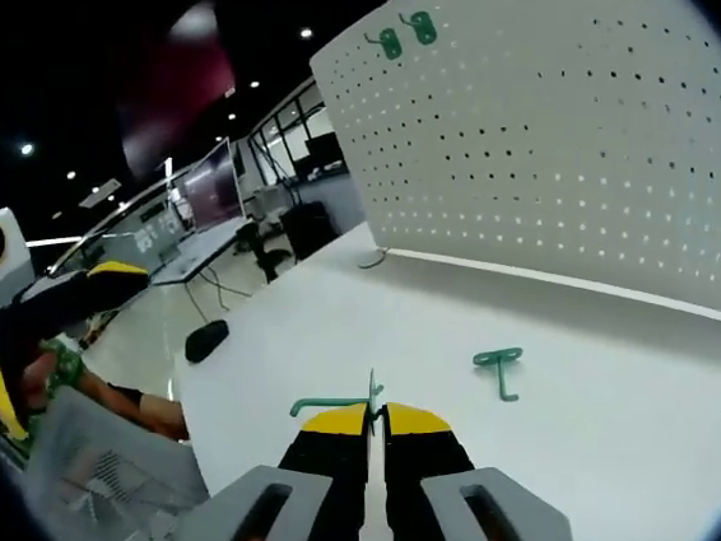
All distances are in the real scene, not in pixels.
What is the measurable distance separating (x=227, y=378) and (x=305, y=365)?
0.13 metres

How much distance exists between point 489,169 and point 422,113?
0.343 ft

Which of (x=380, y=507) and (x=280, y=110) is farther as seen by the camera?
(x=280, y=110)

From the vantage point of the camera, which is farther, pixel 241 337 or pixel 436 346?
pixel 241 337

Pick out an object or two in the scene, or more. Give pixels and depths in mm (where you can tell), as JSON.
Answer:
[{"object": "green hook", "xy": [331, 402]}, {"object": "spare hook", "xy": [499, 365], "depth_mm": 196}, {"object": "pegboard", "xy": [576, 117], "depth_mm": 153}, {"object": "worktop", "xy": [601, 397]}]

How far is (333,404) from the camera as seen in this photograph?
0.22 m

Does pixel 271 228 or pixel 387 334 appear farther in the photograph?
pixel 271 228

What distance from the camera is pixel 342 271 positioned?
481 mm

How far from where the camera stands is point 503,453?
13.5 cm

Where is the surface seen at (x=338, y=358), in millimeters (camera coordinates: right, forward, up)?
(-26, 290, -98)

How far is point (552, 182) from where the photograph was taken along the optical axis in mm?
209

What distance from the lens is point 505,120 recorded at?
211mm

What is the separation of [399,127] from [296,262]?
8.902ft

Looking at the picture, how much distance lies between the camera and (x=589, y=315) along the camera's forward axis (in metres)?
0.20

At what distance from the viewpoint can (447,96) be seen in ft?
0.79

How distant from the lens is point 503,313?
0.26m

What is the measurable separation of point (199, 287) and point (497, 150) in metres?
4.49

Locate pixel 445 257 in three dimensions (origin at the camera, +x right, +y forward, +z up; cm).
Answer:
(12.8, 39.5, 2.0)
